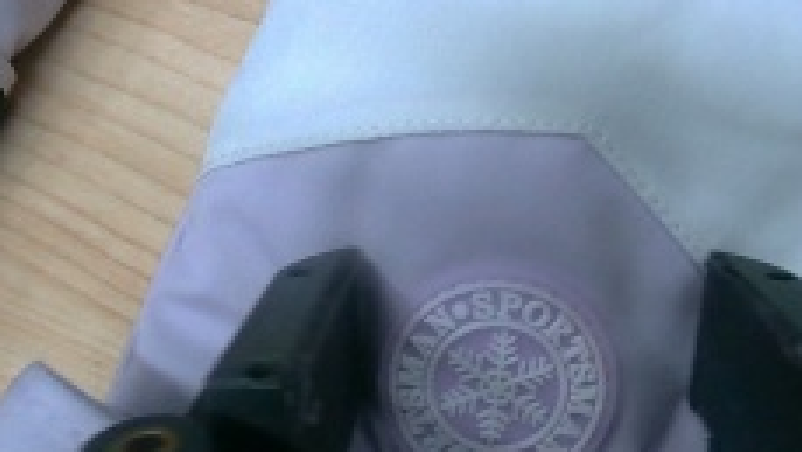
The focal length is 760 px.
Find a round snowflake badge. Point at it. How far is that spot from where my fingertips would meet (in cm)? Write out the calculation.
Where the fingertips would meet: at (514, 324), depth ≈ 11.2 cm
Round snowflake badge: at (502, 387), depth ≈ 9.3 cm
Ahead = object depth − fingertip depth = 9.3 − 11.2 = -1.9 cm
Right of the fingertips ≈ -0.3 cm
Down from the fingertips ≈ 0.7 cm
Straight-line distance = √(ahead² + right² + down²) = √((-1.9)² + (-0.3)² + 0.7²) = 2.0 cm
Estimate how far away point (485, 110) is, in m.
0.095
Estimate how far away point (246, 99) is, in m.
0.099
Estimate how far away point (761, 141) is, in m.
0.088
